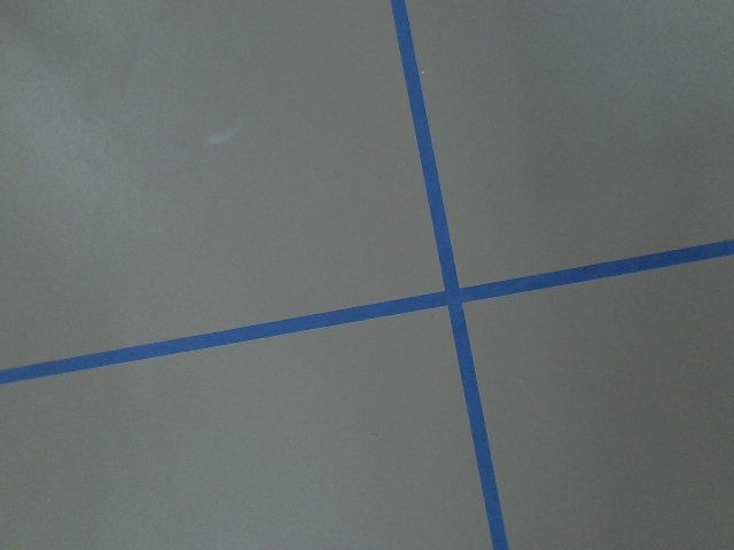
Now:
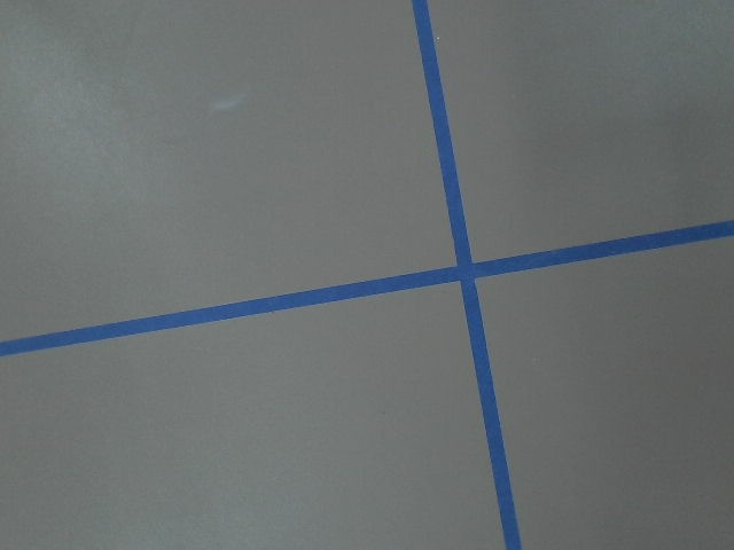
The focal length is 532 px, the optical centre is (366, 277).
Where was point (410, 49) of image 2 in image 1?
[396, 84]
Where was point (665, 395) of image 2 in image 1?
[649, 414]
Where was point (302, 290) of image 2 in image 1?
[295, 316]
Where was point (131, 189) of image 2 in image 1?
[129, 220]
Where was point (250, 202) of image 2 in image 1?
[244, 231]
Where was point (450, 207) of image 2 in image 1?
[437, 235]
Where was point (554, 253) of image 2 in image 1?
[538, 278]
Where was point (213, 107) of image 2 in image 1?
[208, 140]
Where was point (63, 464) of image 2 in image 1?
[64, 489]
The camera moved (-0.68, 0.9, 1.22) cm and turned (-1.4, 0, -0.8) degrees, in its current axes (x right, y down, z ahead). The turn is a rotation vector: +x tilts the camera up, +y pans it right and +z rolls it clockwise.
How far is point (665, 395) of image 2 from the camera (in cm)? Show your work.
Same point in image 1: (649, 414)
Lens distortion: small
Without the rotation = (649, 414) rotated by (1.4, 0, 0.8) degrees = (645, 404)
Shift in x = 645 - 665 = -20 px
Pixels from centre = 645 - 366 = 279 px
Depth = (focal length * move right - pixels from centre * move ahead) / shift = (532 * (-0.68) - 279 * 1.22) / (-20) = (-361.76 - 340.38) / (-20) = -702.14 / (-20) = 35.1 cm
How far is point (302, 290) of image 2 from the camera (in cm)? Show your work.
Same point in image 1: (295, 316)
Lens distortion: small
Without the rotation = (295, 316) rotated by (1.4, 0, 0.8) degrees = (295, 302)
Shift in y = 302 - 290 = 12 px
Pixels from centre = 302 - 277 = 25 px
Depth = (focal length * move down - pixels from centre * move ahead) / shift = (532 * 0.9 - 25 * 1.22) / 12 = (478.8 - 30.5) / 12 = 448.3 / 12 = 37.4 cm
